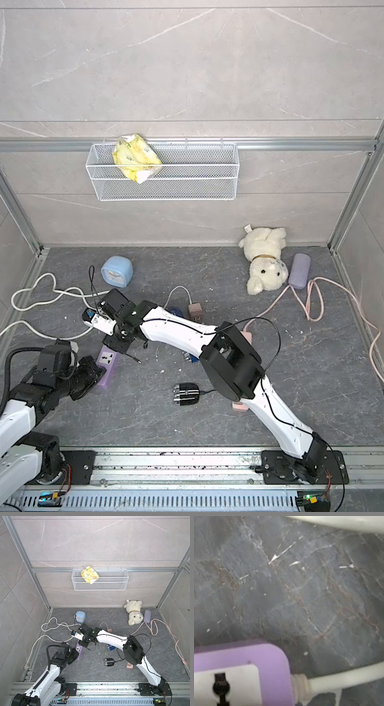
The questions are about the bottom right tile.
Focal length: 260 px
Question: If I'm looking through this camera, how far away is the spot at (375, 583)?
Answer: The camera is 6 inches from the spot at (375, 583).

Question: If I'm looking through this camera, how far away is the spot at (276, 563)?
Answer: The camera is 6 inches from the spot at (276, 563).

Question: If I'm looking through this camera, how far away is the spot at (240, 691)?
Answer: The camera is 4 inches from the spot at (240, 691).

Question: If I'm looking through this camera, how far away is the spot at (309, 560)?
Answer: The camera is 6 inches from the spot at (309, 560).

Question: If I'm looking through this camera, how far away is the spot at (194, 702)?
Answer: The camera is 4 inches from the spot at (194, 702).

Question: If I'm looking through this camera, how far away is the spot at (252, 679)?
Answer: The camera is 4 inches from the spot at (252, 679).

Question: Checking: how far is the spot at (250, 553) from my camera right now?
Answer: 6 inches or so.

